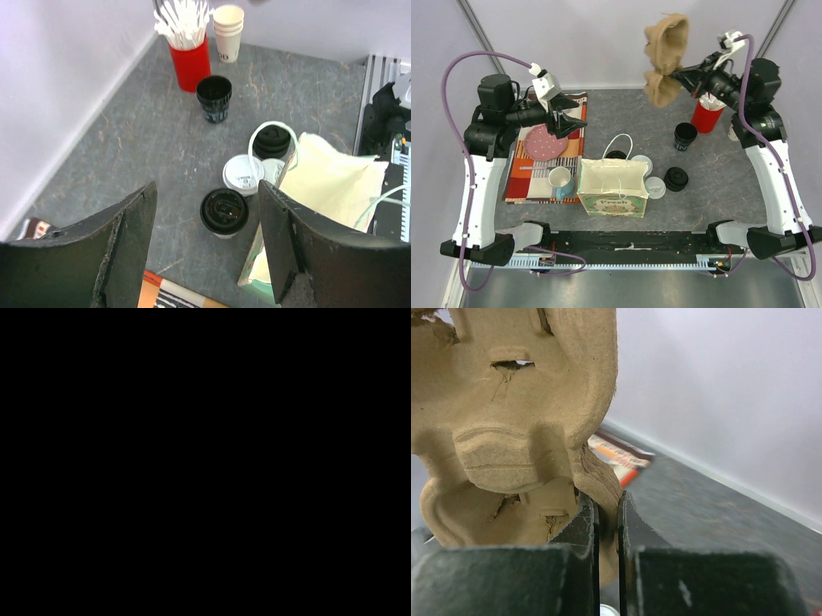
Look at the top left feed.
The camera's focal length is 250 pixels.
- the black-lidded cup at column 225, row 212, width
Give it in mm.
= 86
